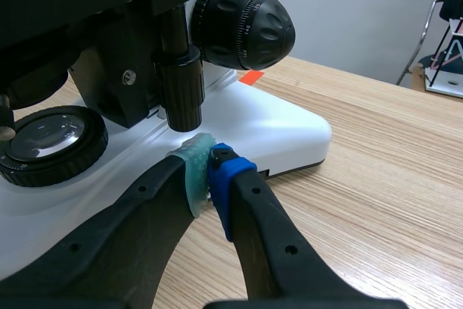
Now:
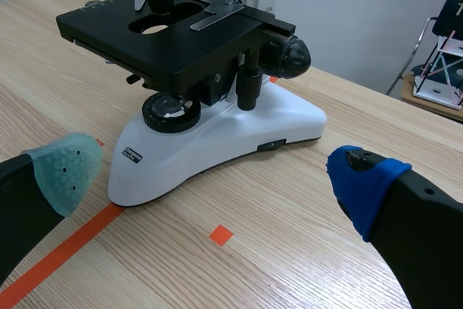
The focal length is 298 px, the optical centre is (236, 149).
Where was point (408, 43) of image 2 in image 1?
[411, 33]
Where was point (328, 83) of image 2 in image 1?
[328, 80]
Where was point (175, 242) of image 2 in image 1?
out of view
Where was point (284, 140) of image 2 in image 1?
[266, 172]
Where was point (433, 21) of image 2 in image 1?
[440, 4]
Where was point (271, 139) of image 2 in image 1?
hidden
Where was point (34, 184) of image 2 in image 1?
on the gripper
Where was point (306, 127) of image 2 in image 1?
[300, 148]
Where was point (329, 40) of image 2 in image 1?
[322, 38]
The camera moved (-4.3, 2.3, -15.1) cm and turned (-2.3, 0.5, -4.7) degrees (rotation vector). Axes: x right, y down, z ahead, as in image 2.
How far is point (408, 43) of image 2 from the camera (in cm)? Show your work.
In image 1: (411, 33)
Lens distortion: small
Without the rotation = (411, 33) rotated by (2.3, -0.5, 4.7) degrees = (420, 35)
Shift in x = 420 - 408 = 12 px
Pixels from centre = 420 - 236 = 184 px
Depth = (focal length * move right - pixels from centre * move ahead) / shift = (298 * (-4.3) - 184 * (-15.1)) / 12 = (-1281.4 - (-2778.4)) / 12 = 1497 / 12 = 124.8 cm
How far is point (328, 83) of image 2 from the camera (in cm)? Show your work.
In image 1: (328, 80)
Lens distortion: small
Without the rotation = (328, 80) rotated by (2.3, -0.5, 4.7) degrees = (332, 75)
Shift in y = 75 - 83 = -8 px, too small to triangulate
Depth by eye ~ 54.3 cm
